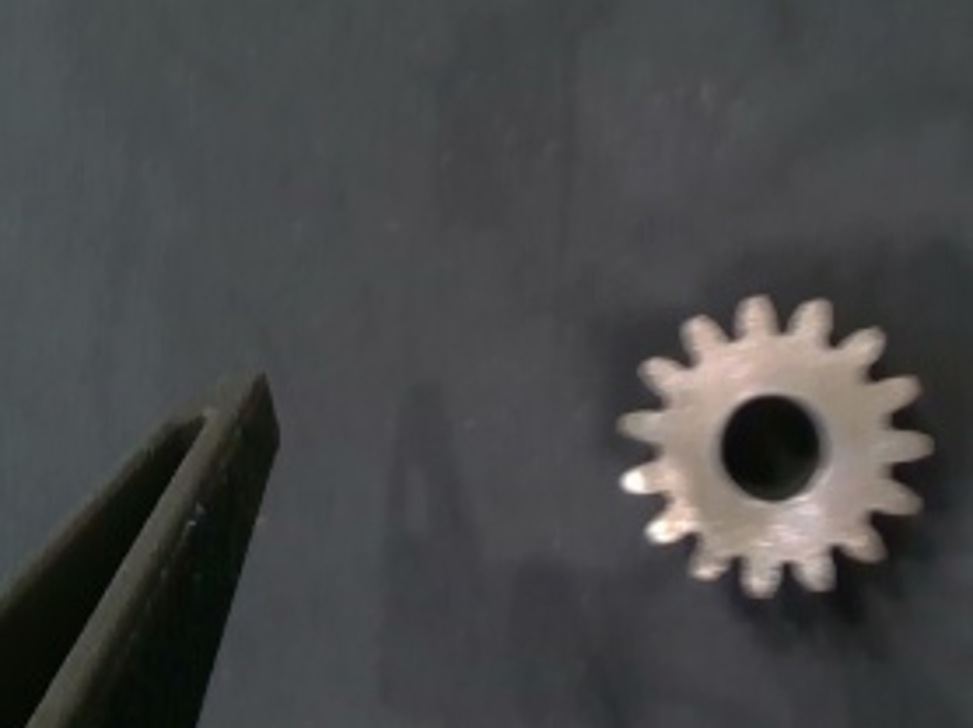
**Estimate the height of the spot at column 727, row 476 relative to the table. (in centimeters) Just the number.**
2.0

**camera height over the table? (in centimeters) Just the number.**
18.3

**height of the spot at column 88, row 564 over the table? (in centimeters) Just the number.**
9.6

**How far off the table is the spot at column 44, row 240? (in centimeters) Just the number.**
0.0

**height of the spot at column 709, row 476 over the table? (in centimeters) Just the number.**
2.4

